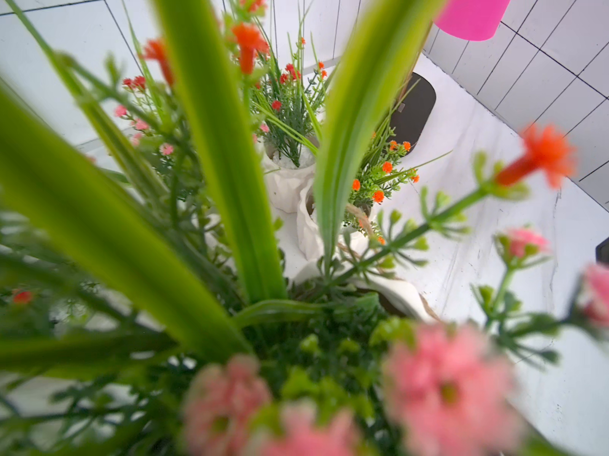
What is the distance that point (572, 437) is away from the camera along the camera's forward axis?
0.244 m

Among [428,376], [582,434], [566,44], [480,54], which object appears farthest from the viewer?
[480,54]

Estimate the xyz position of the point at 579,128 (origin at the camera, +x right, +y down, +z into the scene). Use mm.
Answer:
(508, -174, 416)

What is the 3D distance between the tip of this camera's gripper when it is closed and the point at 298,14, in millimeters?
516

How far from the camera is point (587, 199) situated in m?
0.382

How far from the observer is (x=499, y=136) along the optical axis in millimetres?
436

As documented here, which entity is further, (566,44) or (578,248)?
(566,44)

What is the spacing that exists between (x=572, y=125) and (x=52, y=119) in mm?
830

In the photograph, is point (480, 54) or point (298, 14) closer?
point (298, 14)

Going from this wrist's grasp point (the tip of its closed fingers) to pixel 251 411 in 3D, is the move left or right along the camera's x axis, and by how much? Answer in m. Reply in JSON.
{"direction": "left", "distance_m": 0.020}

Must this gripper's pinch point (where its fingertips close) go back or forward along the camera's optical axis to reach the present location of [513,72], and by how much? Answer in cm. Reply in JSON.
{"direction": "forward", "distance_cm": 37.7}

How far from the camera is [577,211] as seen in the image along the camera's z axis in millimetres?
371

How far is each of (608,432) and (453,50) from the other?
67.0 centimetres

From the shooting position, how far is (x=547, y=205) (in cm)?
37.4

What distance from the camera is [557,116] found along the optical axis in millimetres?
436

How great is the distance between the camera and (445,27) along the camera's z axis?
287 mm

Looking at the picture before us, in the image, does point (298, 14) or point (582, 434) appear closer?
point (582, 434)

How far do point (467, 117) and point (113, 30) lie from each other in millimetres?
551

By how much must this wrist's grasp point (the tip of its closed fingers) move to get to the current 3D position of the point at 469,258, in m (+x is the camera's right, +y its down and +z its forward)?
(0.217, -0.010, 0.234)

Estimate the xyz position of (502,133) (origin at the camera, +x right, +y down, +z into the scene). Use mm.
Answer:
(374, -167, 441)

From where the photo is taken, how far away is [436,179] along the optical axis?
385mm

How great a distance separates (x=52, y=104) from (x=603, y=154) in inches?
33.71

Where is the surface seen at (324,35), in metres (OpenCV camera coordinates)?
(0.041, -0.347, 0.491)

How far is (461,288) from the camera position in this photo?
0.311 meters

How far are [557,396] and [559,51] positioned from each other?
1.705 ft

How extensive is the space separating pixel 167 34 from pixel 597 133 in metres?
0.665

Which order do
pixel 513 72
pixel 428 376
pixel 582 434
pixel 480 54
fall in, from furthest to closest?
pixel 480 54 > pixel 513 72 > pixel 582 434 > pixel 428 376
